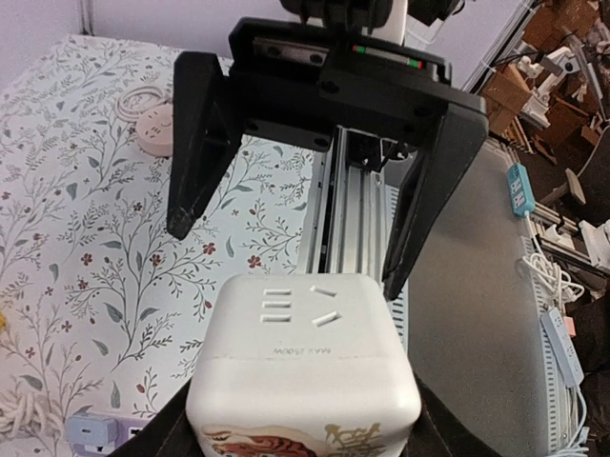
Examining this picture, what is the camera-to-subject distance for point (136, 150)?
0.472 metres

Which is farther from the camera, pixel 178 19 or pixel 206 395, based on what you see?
pixel 178 19

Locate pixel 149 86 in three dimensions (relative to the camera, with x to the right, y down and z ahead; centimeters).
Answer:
(-30.4, -27.4, 56.0)

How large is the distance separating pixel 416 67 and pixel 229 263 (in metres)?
0.354

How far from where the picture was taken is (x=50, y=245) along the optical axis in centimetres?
35.1

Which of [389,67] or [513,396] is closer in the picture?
[389,67]

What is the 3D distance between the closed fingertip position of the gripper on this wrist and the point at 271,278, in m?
0.038

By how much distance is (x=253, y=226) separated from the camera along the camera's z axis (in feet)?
1.508

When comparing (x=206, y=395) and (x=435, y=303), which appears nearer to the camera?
(x=206, y=395)

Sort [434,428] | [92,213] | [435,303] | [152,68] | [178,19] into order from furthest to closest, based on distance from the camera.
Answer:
[178,19]
[152,68]
[435,303]
[92,213]
[434,428]

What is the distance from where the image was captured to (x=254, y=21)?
0.406ft

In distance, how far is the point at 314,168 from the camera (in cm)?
55.4

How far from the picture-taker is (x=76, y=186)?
40.8 centimetres

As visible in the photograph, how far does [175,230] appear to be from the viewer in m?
0.124

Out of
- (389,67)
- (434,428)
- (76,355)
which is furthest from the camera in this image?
(76,355)

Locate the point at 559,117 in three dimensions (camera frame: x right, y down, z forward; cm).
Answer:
(302.9, -124.7, 285.0)

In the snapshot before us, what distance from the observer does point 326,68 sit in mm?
116

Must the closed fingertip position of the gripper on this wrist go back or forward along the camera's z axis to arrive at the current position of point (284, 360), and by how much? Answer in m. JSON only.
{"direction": "back", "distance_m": 0.021}

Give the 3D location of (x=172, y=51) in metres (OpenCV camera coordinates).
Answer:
(-0.302, -0.399, 0.643)

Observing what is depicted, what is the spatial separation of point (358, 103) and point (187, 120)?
0.071 meters

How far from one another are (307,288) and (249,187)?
40.9 cm

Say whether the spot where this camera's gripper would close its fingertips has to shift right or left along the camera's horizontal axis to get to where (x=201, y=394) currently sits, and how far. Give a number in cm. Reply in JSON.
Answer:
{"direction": "left", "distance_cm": 2.3}

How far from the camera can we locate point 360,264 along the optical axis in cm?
47.5

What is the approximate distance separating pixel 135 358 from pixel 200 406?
32.9 cm

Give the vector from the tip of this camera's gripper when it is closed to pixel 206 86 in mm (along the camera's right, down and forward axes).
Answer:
(-38, -107, 24)

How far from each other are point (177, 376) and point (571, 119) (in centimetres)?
441.4

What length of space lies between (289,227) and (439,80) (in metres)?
0.372
